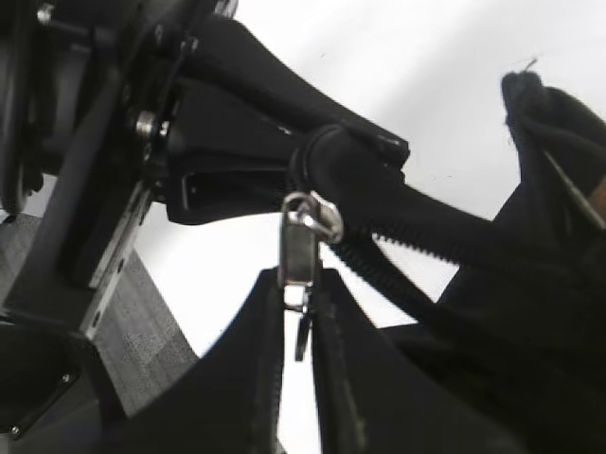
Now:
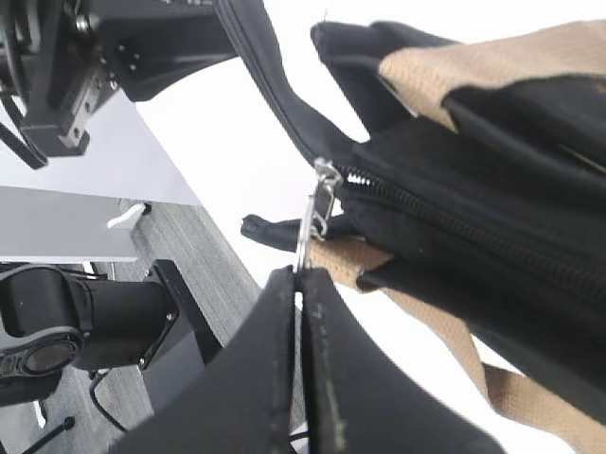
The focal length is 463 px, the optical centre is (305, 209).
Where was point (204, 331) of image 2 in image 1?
[112, 402]
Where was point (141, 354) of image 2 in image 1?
[13, 422]
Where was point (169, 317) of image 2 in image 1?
[65, 378]
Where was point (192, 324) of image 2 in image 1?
[97, 392]
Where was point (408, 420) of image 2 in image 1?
on the gripper
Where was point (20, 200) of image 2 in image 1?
out of view
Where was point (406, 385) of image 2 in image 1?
on the gripper
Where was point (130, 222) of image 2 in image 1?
out of view
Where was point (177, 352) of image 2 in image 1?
[66, 427]
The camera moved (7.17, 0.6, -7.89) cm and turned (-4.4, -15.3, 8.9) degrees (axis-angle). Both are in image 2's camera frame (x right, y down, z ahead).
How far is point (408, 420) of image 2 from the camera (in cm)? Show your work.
Same point in image 1: it moves with the camera, so can't triangulate
Depth ≈ 6.0 cm
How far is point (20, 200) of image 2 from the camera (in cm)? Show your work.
Same point in image 1: out of view, so can't triangulate
Depth ≈ 169.7 cm
